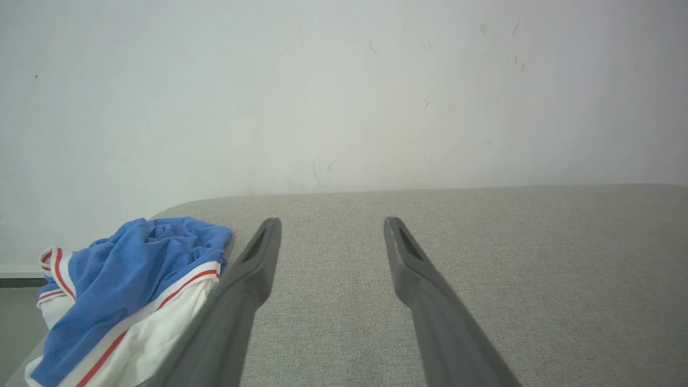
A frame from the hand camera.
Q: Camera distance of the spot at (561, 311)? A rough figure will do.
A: Estimated at 9 inches.
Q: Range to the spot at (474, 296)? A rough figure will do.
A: I'd estimate 10 inches.
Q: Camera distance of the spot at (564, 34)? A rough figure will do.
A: Close to 19 inches.
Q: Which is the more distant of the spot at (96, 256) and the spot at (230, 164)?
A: The spot at (230, 164) is further away.
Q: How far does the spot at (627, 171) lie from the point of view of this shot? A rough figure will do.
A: Depth: 25 inches.
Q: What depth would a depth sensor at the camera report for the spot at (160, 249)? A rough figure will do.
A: The spot at (160, 249) sits about 10 inches away.
